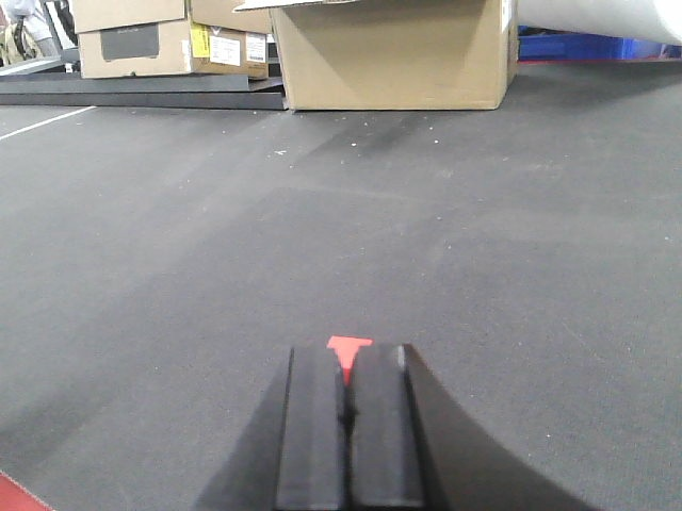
| the spot at (32, 345) distance to camera | 549 mm |
| depth reading for the spot at (259, 119) | 1156 mm |
| farther object (the spot at (485, 168) | the spot at (169, 143)) | The spot at (169, 143) |
| sensor-to-spot at (534, 18) distance | 1163 mm |
| the spot at (664, 392) range from camera | 378 mm |
